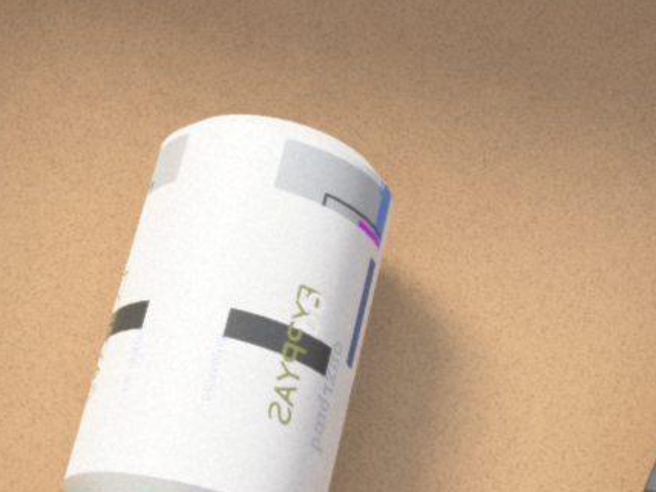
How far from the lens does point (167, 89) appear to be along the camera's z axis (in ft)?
1.920

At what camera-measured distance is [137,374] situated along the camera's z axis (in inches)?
18.63

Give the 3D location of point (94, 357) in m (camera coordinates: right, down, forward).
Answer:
(-0.074, 0.036, 0.546)

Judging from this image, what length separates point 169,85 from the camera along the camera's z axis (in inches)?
23.07

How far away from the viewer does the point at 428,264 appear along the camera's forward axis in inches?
22.10

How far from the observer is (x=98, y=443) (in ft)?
1.542

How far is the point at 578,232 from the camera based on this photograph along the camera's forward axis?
56.7 centimetres

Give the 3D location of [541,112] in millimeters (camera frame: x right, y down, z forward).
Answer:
(73, -45, 584)

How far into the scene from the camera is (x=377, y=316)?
554 millimetres

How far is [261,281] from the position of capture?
479 mm
